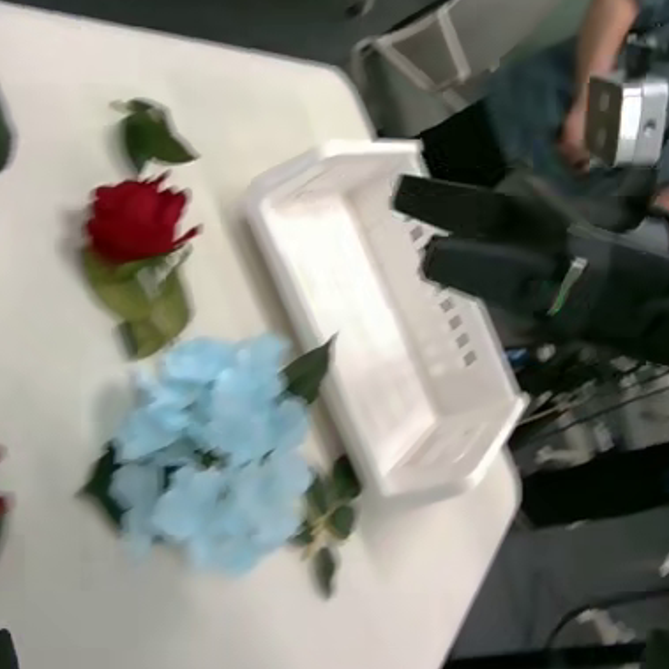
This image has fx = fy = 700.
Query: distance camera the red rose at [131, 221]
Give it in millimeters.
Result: I'd say 511mm.
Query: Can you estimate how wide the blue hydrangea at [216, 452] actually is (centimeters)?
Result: About 12.9cm.
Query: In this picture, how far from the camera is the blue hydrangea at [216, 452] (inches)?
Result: It's about 18.5in away.
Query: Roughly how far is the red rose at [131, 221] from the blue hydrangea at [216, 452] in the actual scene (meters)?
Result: They're about 0.181m apart.
